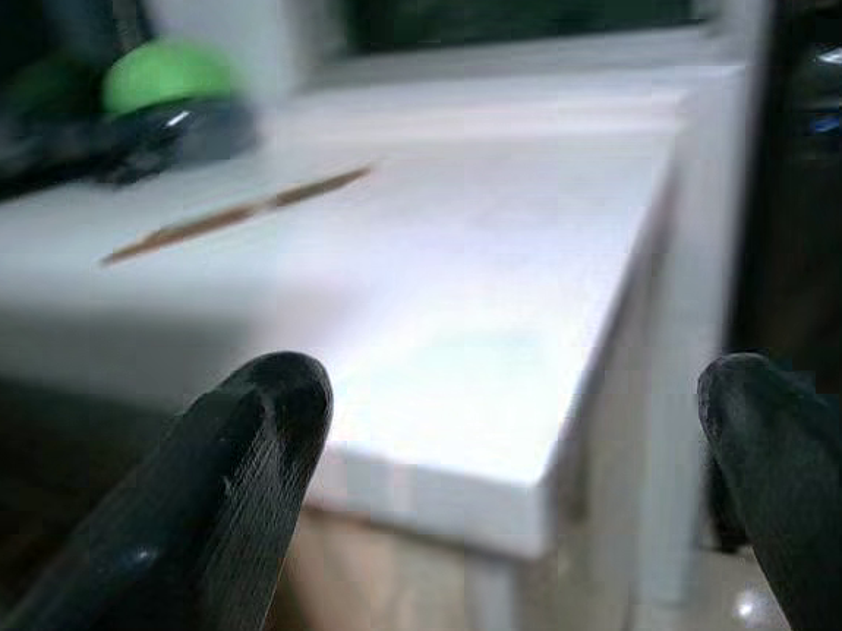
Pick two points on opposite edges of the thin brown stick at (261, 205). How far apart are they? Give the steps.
True size ≈ 23.9 cm
Edges: (107, 255), (371, 171)
Apparent size = √((371 − 107)² + (255 − 171)²) = 277 px
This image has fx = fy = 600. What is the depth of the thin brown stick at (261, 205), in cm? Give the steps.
Depth = focal length × true size / apparent size = 600 × 23.9 / 277 = 51.8 cm
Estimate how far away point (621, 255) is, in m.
0.35
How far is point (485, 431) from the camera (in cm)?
23.3
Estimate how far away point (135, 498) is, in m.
0.06
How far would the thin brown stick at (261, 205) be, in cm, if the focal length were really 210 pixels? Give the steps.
Depth = focal length × true size / apparent size = 210 × 23.9 / 277 = 18.1 cm
